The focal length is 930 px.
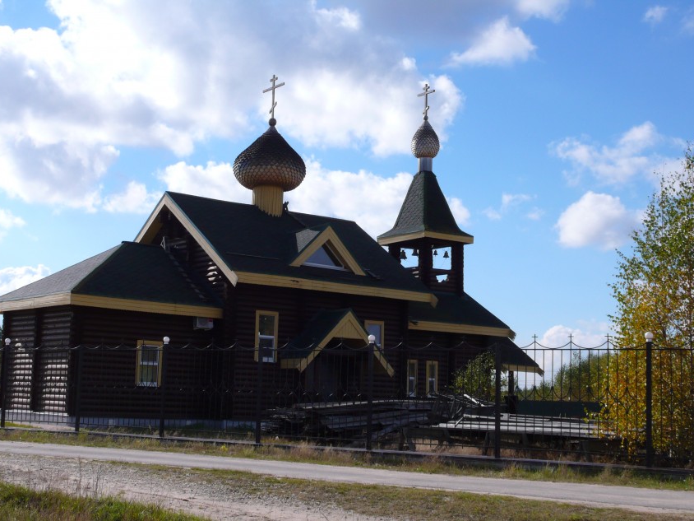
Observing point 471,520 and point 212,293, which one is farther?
point 212,293

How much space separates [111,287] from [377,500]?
15.4 m

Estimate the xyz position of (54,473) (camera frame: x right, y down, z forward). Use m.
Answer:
(-3.91, 2.85, 12.28)

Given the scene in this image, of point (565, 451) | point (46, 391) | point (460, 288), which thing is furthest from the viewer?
point (460, 288)

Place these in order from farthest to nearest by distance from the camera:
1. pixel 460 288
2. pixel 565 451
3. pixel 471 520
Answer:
pixel 460 288
pixel 565 451
pixel 471 520

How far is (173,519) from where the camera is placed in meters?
9.36

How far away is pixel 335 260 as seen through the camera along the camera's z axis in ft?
94.6

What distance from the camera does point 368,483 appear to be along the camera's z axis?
11.8 m

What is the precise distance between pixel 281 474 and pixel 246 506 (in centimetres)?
235

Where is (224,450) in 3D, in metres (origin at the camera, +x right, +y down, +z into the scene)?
(-2.21, 3.43, 16.66)

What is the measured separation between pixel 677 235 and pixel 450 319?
18564 millimetres

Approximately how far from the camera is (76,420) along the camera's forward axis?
19.7 m

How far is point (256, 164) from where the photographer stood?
1213 inches

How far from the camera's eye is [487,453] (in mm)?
15624

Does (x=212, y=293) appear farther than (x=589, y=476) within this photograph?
Yes

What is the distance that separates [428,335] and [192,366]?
11.3m

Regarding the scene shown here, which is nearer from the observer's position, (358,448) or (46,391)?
(358,448)

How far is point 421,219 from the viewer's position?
3695 centimetres

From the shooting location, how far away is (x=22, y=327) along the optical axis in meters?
26.5

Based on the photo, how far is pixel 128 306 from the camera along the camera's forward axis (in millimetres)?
24198

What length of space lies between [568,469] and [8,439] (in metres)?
11.1

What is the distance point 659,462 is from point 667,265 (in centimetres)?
344

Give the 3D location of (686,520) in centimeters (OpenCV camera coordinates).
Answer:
(343, 263, 946)
